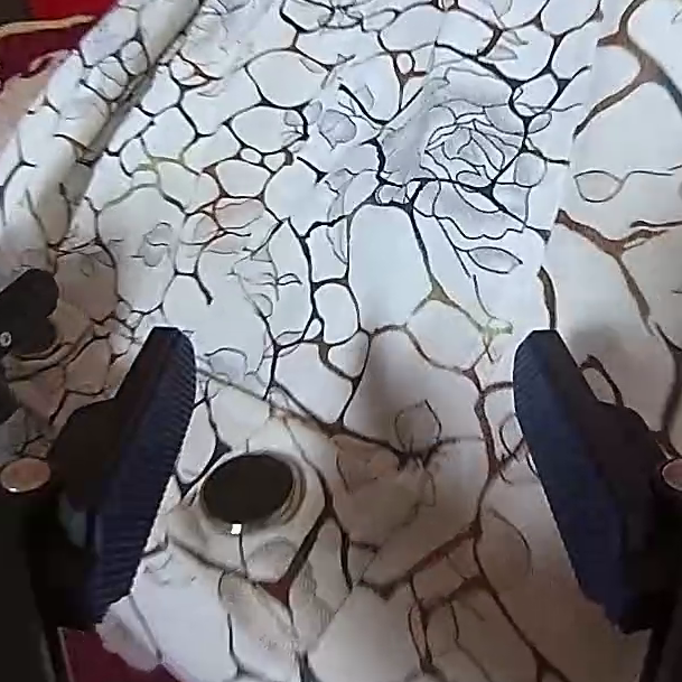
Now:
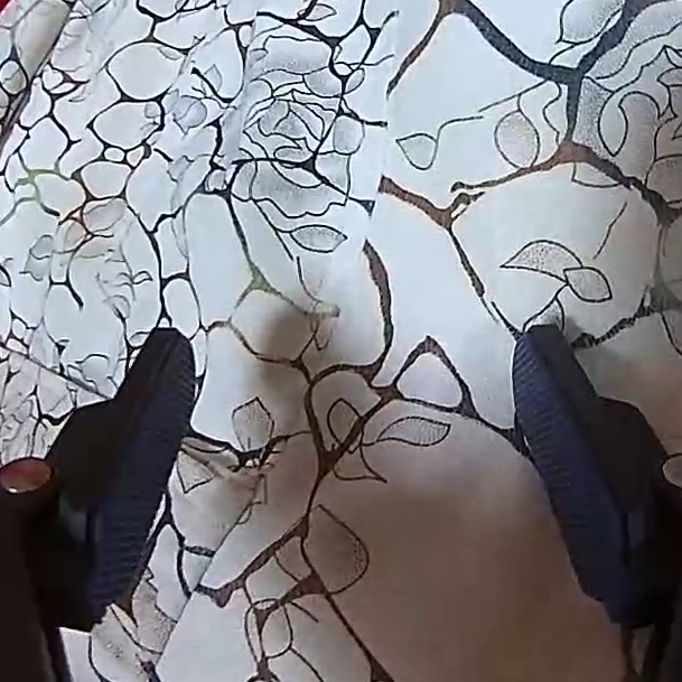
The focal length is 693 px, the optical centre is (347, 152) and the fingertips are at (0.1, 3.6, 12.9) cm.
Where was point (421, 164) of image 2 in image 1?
[593, 197]
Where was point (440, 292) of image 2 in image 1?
[604, 313]
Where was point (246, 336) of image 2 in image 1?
[421, 342]
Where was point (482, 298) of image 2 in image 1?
[645, 319]
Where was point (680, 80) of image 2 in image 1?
out of view
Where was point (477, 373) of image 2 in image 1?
[636, 389]
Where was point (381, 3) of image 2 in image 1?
[572, 57]
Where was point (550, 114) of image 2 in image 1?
out of view
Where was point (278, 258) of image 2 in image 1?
[456, 273]
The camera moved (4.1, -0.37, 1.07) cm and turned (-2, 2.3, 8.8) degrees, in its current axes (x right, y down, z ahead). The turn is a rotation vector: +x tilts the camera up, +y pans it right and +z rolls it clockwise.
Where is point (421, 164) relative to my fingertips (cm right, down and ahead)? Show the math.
Same point in image 1: (593, 197)
Lens distortion: too large to triangulate
Depth by eye ≈ 14.5 cm
Right of the camera = (x − centre x) × depth / focal length = (421 − 347) × 14.5 / 693 = 1.5 cm
Down from the camera = (y − centre y) × depth / focal length = (164 − 152) × 14.5 / 693 = 0.3 cm
From the fingertips = (right, down, depth) − fingertips = (1.5, 0.3, 14.5) − (0.1, 3.6, 12.9) = (1.4, -3.3, 1.6) cm
Between the fingers? no
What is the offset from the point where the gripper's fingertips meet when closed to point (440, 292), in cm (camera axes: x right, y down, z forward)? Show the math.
Same point in image 1: (604, 313)
Lens distortion: too large to triangulate
Depth by eye ≈ 13.2 cm
Right of the camera = (x − centre x) × depth / focal length = (440 − 347) × 13.2 / 693 = 1.8 cm
Down from the camera = (y − centre y) × depth / focal length = (292 − 152) × 13.2 / 693 = 2.7 cm
From the fingertips = (right, down, depth) − fingertips = (1.8, 2.7, 13.2) − (0.1, 3.6, 12.9) = (1.7, -0.9, 0.3) cm
Between the fingers? maybe
